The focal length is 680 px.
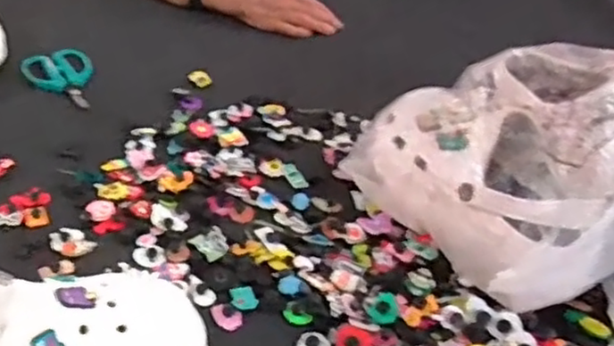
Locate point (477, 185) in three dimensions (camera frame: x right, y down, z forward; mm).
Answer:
(136, 11, 584)

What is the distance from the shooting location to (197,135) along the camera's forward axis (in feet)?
2.442

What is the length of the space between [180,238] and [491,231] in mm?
263

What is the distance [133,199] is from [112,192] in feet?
0.079

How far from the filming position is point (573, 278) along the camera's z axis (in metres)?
0.540

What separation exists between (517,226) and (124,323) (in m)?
0.308

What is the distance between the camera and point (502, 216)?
56.6cm

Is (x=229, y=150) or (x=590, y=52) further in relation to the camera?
(x=229, y=150)

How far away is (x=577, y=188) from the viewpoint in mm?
541

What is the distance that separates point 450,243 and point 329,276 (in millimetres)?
105

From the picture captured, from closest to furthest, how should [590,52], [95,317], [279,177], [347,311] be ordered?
[95,317]
[347,311]
[590,52]
[279,177]

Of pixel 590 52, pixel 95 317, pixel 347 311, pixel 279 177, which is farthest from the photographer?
pixel 279 177

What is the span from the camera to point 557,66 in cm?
62.1

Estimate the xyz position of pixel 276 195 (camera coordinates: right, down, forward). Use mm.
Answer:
(-32, 23, 681)

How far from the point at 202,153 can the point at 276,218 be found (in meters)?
0.116

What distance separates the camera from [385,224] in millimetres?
660

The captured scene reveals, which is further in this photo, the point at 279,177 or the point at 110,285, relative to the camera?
the point at 279,177

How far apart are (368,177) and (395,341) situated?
0.604ft

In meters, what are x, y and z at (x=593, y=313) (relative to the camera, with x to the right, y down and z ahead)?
(0.231, 0.116, 0.598)

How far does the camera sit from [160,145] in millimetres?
729

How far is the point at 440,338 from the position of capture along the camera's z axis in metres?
0.561

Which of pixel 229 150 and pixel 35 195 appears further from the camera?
pixel 229 150

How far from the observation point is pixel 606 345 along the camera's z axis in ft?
1.874
